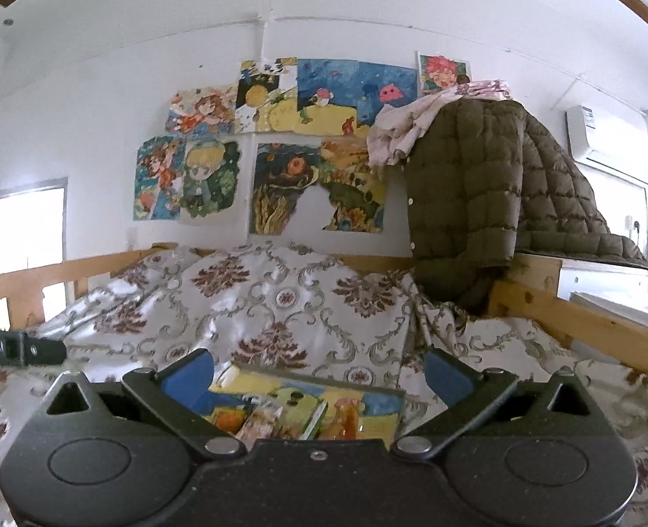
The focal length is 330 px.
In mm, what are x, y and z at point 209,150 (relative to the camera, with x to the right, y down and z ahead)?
(-479, -479, 1257)

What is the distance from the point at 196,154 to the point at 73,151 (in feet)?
2.52

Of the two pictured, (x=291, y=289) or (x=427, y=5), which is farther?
(x=427, y=5)

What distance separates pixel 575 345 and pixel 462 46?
4.683 feet

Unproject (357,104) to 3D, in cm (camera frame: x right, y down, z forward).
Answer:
(13.9, -65.9, 123.5)

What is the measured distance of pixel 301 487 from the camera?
44mm

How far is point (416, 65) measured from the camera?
3.983 feet

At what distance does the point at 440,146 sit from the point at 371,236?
502 mm

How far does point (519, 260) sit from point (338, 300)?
462 millimetres

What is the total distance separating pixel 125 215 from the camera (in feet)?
4.22

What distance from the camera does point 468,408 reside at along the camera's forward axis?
0.07m

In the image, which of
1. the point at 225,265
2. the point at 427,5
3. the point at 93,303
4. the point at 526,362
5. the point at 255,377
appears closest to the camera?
the point at 526,362

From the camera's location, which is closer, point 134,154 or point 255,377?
point 255,377

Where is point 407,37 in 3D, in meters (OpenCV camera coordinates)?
(0.383, -1.038, 1.200)

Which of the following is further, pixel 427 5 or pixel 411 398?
pixel 427 5

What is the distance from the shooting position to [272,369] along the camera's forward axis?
59.3 cm

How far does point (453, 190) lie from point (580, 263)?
413mm

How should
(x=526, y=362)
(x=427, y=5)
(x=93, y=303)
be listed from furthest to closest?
(x=427, y=5), (x=93, y=303), (x=526, y=362)

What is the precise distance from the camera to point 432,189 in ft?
2.99

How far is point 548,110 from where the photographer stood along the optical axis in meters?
1.22

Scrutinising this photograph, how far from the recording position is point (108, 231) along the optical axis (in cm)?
129.3

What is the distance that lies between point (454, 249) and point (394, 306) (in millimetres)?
241

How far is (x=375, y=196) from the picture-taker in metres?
1.27
